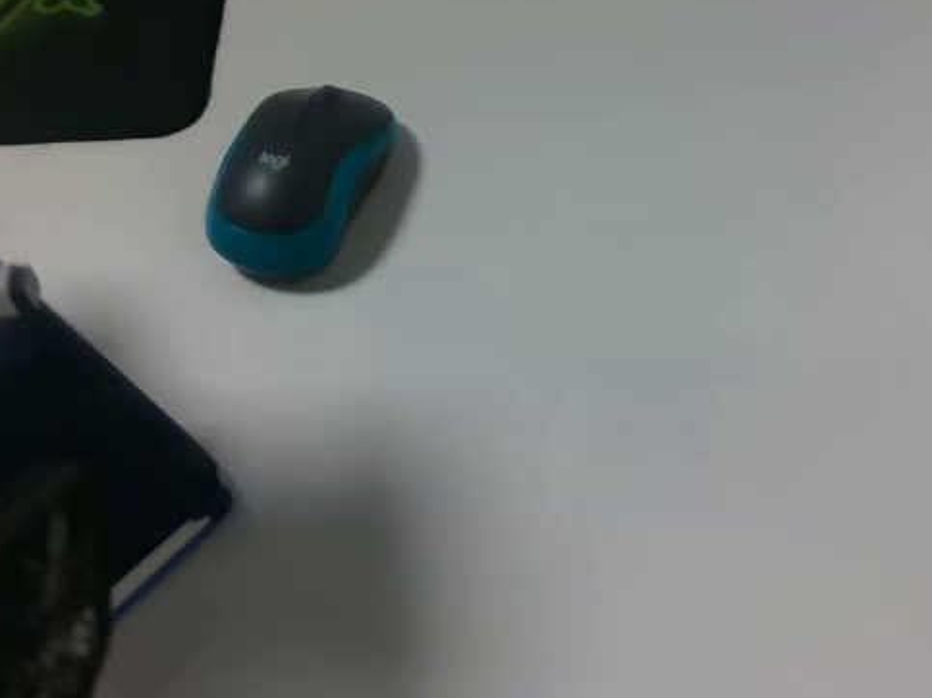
**how long is the mouse actually, not in the image
[mm] Answer in a sentence.**
I make the mouse about 84 mm.

**Tell me the distance between the camera and the mouse. [mm] Tell me briefly.**
About 430 mm from the camera.

**Could you tell me whether the mouse would fit into a gap 20 mm wide?**
No.

